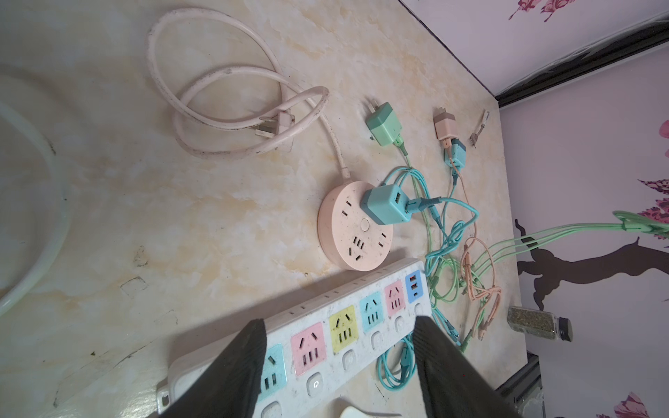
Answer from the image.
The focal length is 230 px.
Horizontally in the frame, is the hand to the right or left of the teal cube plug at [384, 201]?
left

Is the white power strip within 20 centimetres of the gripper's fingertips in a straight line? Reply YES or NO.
YES

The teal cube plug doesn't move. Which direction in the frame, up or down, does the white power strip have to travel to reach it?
up

